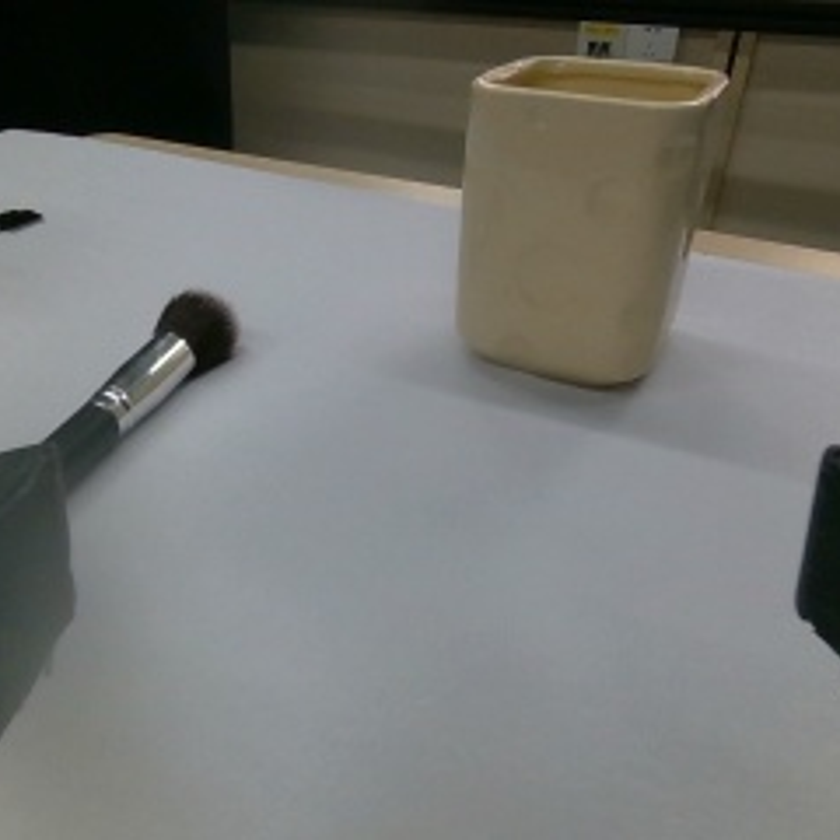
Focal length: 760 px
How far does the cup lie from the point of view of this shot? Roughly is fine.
Estimated at 26cm.
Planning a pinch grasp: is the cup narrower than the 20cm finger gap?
Yes.
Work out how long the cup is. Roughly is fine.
I'd say 13cm.
